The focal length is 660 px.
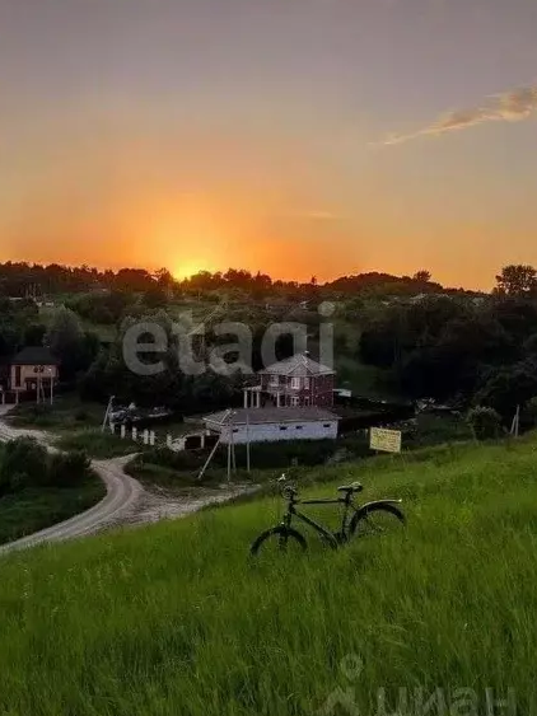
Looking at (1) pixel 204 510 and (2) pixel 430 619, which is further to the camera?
(1) pixel 204 510

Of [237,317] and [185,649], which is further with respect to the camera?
[237,317]

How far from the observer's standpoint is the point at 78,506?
32.6 metres

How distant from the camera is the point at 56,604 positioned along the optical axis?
618cm

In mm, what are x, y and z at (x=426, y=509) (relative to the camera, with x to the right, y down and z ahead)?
(1993, 1917, 8472)

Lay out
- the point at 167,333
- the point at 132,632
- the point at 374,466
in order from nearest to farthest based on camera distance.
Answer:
the point at 132,632 < the point at 374,466 < the point at 167,333

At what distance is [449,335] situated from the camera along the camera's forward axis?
214 ft

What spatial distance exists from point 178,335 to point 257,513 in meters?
56.3

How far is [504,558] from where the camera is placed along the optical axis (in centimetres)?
447

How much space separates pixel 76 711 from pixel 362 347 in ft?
243

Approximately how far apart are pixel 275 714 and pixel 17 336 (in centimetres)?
8022

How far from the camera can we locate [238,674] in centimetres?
320

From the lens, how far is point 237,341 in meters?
68.3

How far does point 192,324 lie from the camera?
7327 cm

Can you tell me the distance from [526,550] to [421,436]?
47.5 m

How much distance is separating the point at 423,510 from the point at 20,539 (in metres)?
22.7

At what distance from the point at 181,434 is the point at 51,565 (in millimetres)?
42546

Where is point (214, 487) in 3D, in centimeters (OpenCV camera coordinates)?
(-333, 795, 4018)

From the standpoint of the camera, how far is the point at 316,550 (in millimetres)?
6909

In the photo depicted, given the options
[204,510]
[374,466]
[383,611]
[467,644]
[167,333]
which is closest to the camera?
[467,644]

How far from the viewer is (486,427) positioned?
4190 cm

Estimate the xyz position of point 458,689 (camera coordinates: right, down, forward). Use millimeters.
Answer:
(714, 1253, 2543)

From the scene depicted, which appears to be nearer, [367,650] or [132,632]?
[367,650]
